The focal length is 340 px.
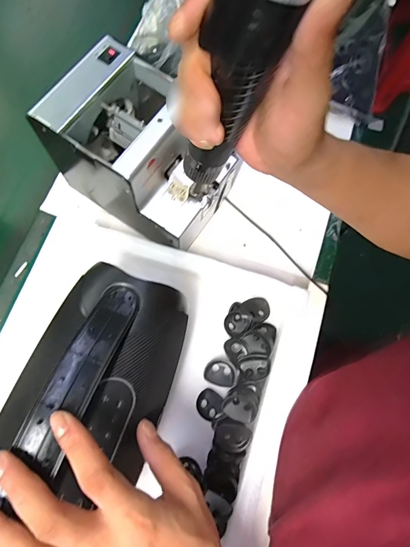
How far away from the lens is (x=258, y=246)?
453mm

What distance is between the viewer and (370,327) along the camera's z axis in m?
0.55

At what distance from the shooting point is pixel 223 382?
384 millimetres

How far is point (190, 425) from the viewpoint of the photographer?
0.38 meters

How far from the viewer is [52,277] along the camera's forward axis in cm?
44.1

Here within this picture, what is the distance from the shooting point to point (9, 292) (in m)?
0.43

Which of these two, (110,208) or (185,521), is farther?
(110,208)

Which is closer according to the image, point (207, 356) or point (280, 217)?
point (207, 356)

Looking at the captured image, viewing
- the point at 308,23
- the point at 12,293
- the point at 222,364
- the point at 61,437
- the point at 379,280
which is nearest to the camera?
the point at 308,23

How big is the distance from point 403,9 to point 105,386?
1788 mm

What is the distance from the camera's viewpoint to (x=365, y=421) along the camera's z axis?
0.27 m

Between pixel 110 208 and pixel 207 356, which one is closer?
pixel 207 356

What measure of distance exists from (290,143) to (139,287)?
175mm

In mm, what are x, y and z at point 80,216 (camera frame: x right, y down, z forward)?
(-168, -77, 460)

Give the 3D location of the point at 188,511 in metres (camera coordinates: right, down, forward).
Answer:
(-0.011, 0.169, 0.242)

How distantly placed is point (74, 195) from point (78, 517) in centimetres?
37.1

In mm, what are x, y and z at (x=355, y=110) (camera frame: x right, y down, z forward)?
(219, -237, 496)

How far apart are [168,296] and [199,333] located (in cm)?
10.2

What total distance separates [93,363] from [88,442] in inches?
2.10

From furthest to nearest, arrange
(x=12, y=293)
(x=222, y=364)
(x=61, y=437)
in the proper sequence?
(x=12, y=293) > (x=222, y=364) > (x=61, y=437)

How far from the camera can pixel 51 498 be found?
0.21 meters

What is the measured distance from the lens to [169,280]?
1.371 ft

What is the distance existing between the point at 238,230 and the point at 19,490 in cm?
35.6
